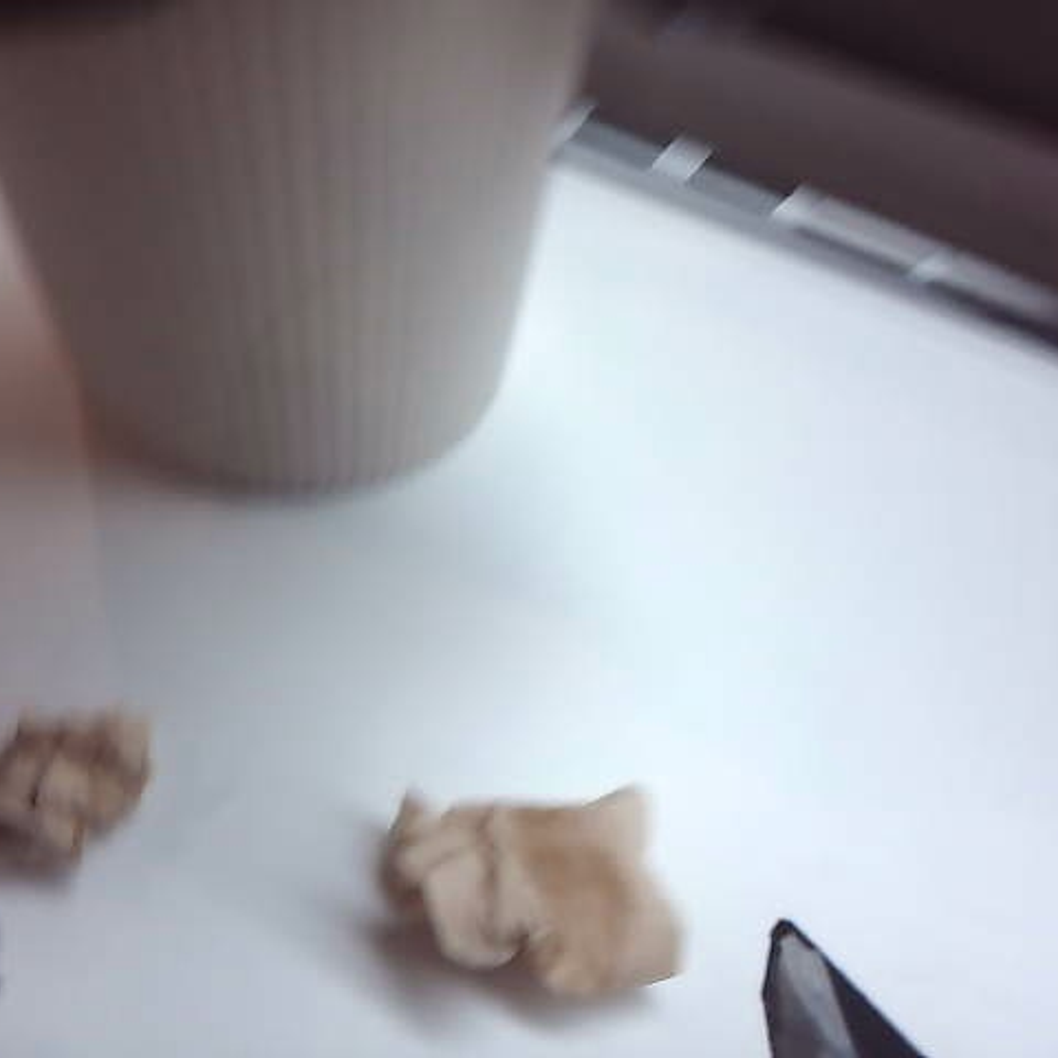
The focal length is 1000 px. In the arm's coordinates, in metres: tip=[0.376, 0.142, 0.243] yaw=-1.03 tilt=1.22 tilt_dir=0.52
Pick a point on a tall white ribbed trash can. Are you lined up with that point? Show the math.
Tall white ribbed trash can: at (272, 245)
Where the gripper would land if lowered straight down: below the image
Error right in the image ≈ -0.048 m
Error up in the image ≈ 0.208 m
Image right, in the arm's axes = (cos(yaw), sin(yaw)) = (cos(-1.03), sin(-1.03)) = (0.515, -0.857)
Image up, in the arm's axes = (-sin(yaw), cos(yaw)) = (0.857, 0.515)
Move = error right × image right + error up × image up = -0.048 × (0.515, -0.857) + 0.208 × (0.857, 0.515) = (0.154, 0.148) m
New position = tip + move = (0.376, 0.142) + (0.154, 0.148) = (0.530, 0.290) m
Distance to move = √(0.154² + 0.148²) = 0.214 m
Lined up (within 0.02 m)? 0.214 ≥ 0.02, so no
